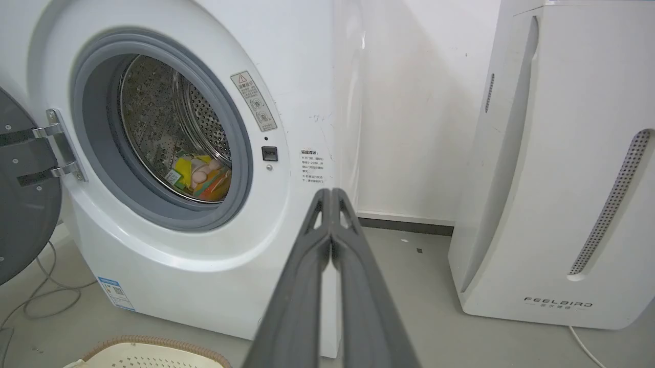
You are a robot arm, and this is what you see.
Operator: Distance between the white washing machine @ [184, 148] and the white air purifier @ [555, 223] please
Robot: Estimated: 34.2 inches.
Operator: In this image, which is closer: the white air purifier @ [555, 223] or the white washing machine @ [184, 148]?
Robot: The closer one is the white air purifier.
